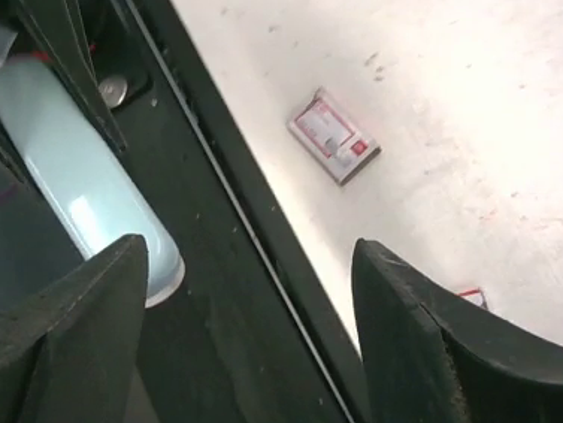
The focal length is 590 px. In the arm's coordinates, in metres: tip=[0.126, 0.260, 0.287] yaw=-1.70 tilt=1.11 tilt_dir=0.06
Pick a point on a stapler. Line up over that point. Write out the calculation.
Stapler: at (76, 183)
Where the gripper would land: (400, 282)
Gap right in the picture ≈ -0.074 m
Gap up in the picture ≈ 0.027 m
Picture right, in the arm's axes = (cos(yaw), sin(yaw)) = (cos(-1.70), sin(-1.70)) = (-0.129, -0.992)
Picture up, in the arm's axes = (-sin(yaw), cos(yaw)) = (0.992, -0.129)
Move = gap right × picture right + gap up × picture up = -0.074 × (-0.129, -0.992) + 0.027 × (0.992, -0.129) = (0.036, 0.070) m
Target = tip + move = (0.126, 0.260) + (0.036, 0.070) = (0.162, 0.330) m
Distance to move = √(0.036² + 0.070²) = 0.079 m
Already lined up (within 0.02 m)? 0.079 ≥ 0.02, so no
